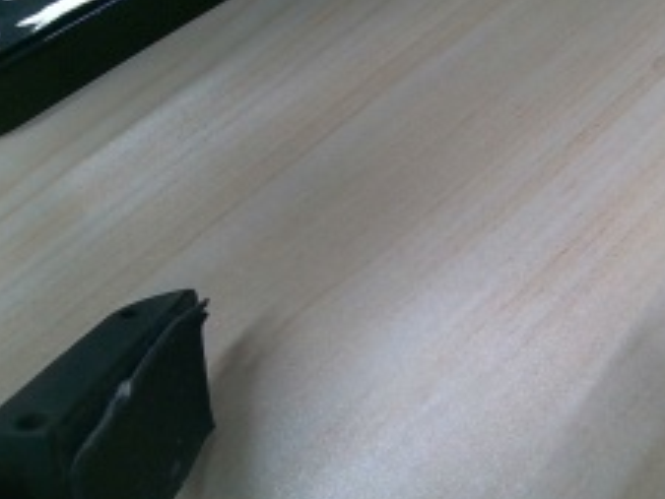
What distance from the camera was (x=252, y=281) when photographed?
0.379ft

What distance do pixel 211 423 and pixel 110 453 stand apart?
0.034 m

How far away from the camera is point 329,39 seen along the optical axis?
145 millimetres

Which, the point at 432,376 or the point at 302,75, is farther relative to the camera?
the point at 302,75

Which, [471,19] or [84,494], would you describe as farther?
[471,19]

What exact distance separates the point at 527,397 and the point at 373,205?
4.5cm

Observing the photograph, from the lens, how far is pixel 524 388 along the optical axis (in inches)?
3.98

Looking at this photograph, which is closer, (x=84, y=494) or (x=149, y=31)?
(x=84, y=494)

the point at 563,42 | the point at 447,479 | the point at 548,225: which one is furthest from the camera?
the point at 563,42

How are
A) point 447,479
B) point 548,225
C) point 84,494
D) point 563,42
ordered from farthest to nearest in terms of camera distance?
1. point 563,42
2. point 548,225
3. point 447,479
4. point 84,494

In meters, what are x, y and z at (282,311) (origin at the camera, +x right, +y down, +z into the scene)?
(-0.008, 0.011, 0.112)

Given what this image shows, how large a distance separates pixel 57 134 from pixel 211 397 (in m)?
0.067

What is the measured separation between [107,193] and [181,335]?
55mm

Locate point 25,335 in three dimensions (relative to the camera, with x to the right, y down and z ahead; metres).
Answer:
(-0.052, 0.015, 0.114)

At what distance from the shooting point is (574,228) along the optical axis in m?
0.115

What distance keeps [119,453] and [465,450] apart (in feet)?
0.170

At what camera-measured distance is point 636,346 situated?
10.3 cm

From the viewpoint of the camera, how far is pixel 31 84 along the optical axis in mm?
136

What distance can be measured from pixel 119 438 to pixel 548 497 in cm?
6.2

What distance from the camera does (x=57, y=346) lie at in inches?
4.43

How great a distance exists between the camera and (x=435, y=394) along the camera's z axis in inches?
4.02

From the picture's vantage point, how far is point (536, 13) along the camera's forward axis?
14.5cm

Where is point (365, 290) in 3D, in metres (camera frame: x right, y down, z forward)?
(0.006, 0.007, 0.113)
